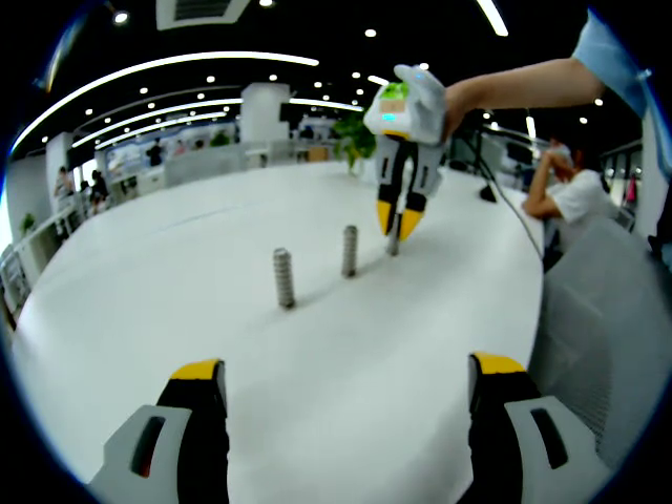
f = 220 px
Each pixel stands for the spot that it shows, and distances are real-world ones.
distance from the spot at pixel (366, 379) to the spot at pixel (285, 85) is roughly 570cm
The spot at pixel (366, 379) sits 14cm from the camera.
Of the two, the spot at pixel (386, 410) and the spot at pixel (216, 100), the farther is the spot at pixel (216, 100).
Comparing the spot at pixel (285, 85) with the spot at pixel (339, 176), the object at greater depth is the spot at pixel (285, 85).
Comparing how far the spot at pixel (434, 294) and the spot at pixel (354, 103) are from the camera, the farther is the spot at pixel (354, 103).
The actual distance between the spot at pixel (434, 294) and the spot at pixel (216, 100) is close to 649cm.
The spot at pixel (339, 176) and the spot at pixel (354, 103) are 594cm apart.
